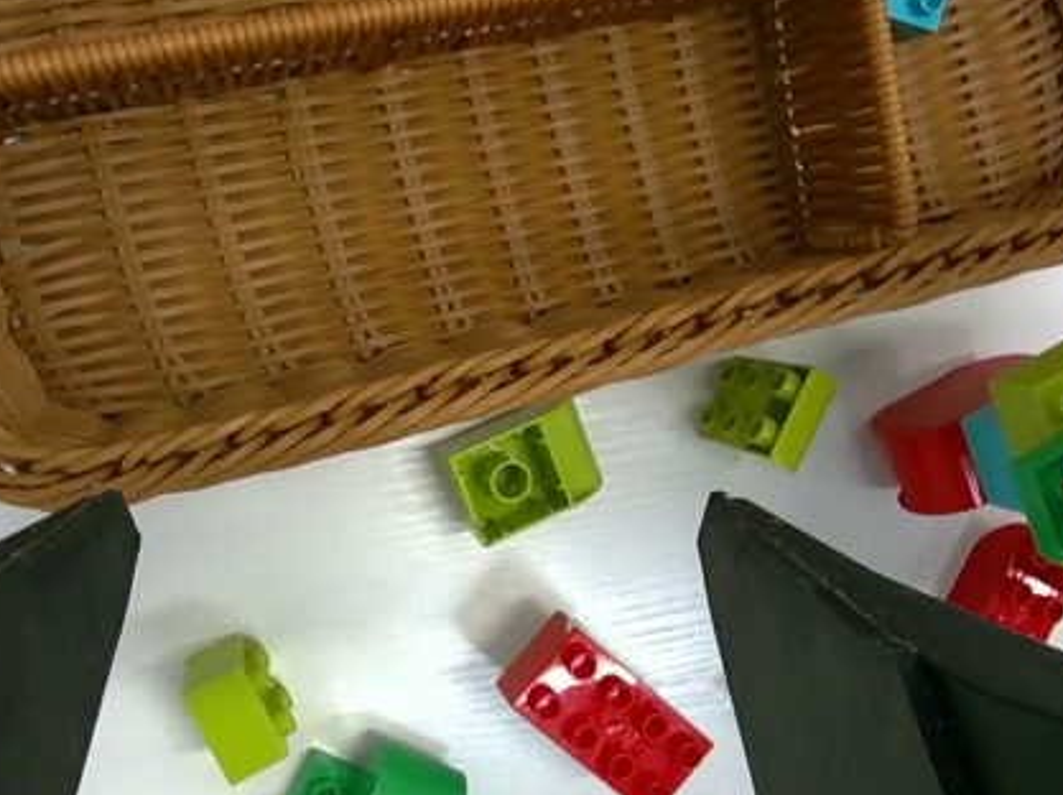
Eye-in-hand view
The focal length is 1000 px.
width of the tiny yellow-green cube at (243,707) less than 5 cm? Answer: Yep
Hey, in this wrist-cam shot, is the tiny yellow-green cube at (243,707) down or up from the brown wicker tray at (398,386)? Answer: Down
For grasp planning: is the width of the long red brick at (605,709) less than 2 cm? Answer: Nope
Imagine someone sliding the long red brick at (605,709) over to the brown wicker tray at (398,386). Right or left, in the image? Answer: Left
in the photo, does the brown wicker tray at (398,386) have to go down or up to get to the long red brick at (605,709)? Answer: Down
Looking at this image, is the long red brick at (605,709) placed to the right or the left of the tiny yellow-green cube at (243,707)? Answer: Right
